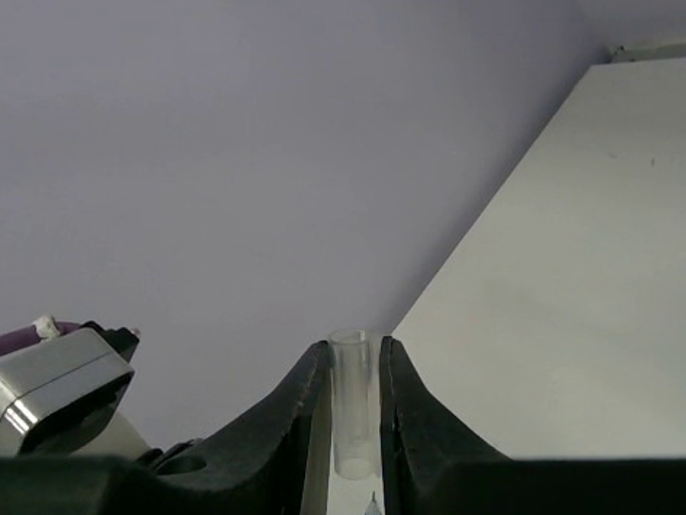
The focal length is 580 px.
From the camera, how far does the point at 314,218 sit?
64.9cm

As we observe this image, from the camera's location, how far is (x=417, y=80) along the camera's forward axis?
2.178 feet

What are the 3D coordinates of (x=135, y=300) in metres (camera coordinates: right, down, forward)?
(-0.210, 0.044, 0.594)

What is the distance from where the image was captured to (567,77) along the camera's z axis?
741 mm

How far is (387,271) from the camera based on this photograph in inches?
27.40

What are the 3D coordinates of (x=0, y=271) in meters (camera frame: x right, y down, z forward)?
(-0.314, 0.013, 0.544)

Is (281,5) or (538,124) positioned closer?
(281,5)

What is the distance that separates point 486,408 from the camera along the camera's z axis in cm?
49.9

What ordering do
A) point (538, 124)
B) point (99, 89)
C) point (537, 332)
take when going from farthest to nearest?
point (538, 124), point (99, 89), point (537, 332)

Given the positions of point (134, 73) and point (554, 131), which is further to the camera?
point (554, 131)

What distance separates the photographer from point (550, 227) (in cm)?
58.2

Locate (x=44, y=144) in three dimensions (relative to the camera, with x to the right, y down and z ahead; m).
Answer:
(-0.270, -0.101, 0.538)

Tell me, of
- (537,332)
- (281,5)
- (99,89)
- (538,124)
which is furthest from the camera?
(538,124)

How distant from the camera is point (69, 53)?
53.3 centimetres

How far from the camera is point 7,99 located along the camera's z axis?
1.709ft

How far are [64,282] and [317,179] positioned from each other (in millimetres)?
275

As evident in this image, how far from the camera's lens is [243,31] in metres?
0.58

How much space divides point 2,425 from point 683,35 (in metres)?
0.71

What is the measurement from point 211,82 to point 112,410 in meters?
0.44

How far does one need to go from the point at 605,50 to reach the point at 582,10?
0.205ft

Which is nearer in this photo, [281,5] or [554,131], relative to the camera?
[281,5]

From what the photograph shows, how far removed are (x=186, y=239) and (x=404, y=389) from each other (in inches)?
20.68

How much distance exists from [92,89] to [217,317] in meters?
0.25
